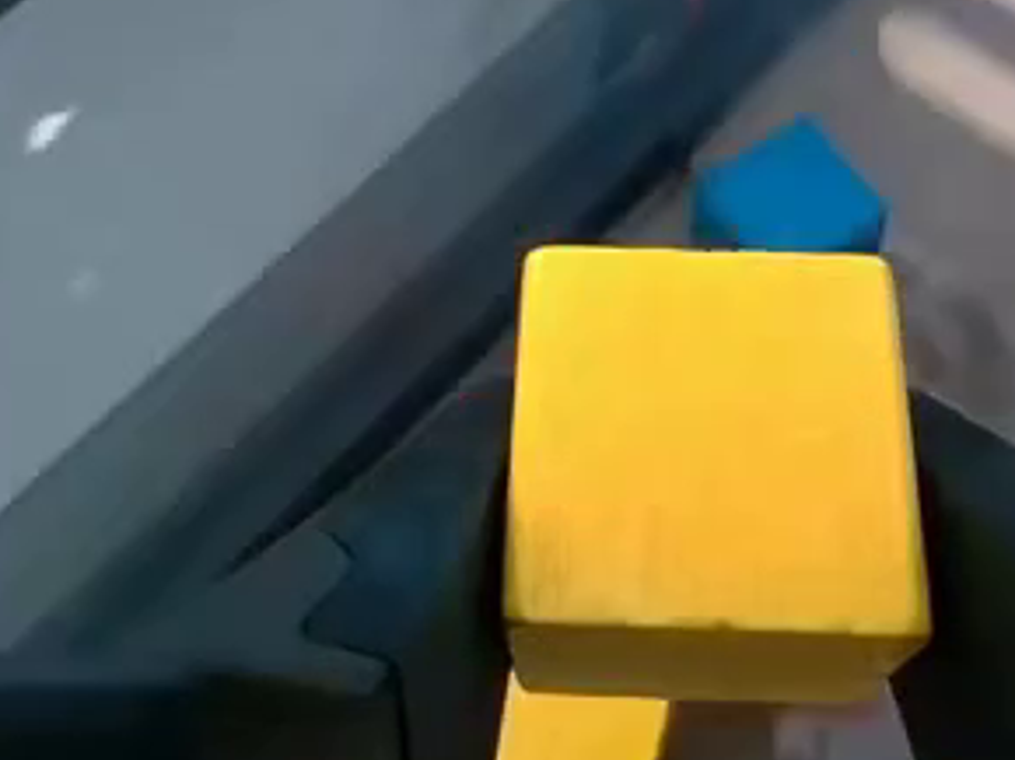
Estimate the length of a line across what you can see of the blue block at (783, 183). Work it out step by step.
Actual size ≈ 3.7 cm
Opposite edges: (694, 183), (869, 183)
Size in the image = 869 - 694 = 175 px
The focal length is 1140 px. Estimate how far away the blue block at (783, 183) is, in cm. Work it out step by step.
Distance = focal length × actual size / size in the image = 1140 × 3.7 / 175 = 24.1 cm
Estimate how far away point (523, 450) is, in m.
0.085
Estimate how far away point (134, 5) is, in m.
1.424
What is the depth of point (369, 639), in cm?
6.1
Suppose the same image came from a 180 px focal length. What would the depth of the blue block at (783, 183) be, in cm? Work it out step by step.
Distance = focal length × actual size / size in the image = 180 × 3.7 / 175 = 3.8 cm
